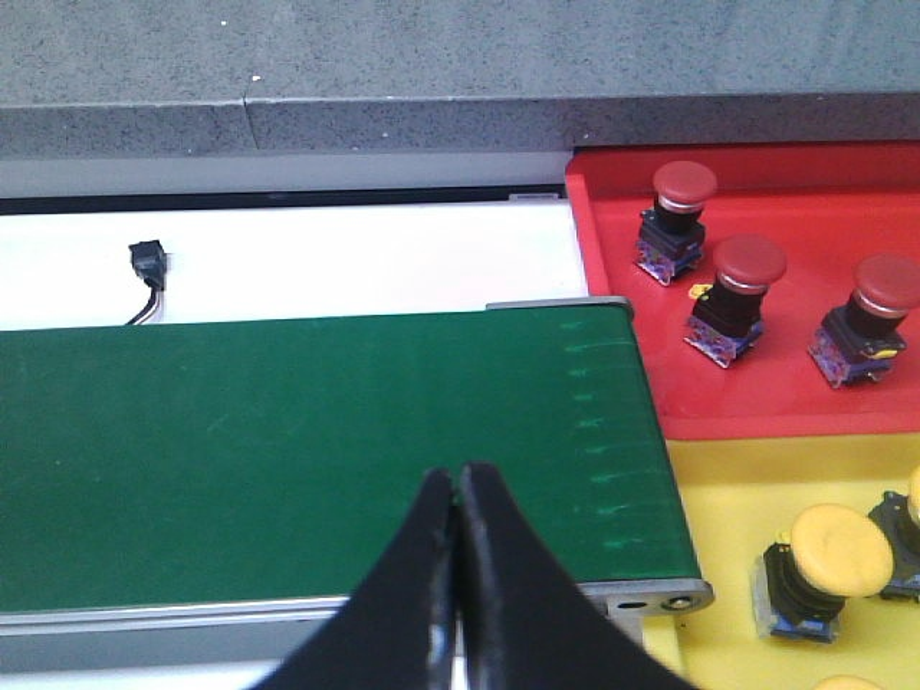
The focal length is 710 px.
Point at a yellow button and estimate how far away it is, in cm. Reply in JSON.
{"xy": [841, 552], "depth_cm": 27.9}
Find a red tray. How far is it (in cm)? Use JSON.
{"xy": [838, 204], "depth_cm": 52.3}
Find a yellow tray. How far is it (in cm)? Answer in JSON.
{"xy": [745, 489], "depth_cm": 37.8}
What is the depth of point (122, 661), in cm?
32.3
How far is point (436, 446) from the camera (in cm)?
32.4
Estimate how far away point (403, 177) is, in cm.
53.7
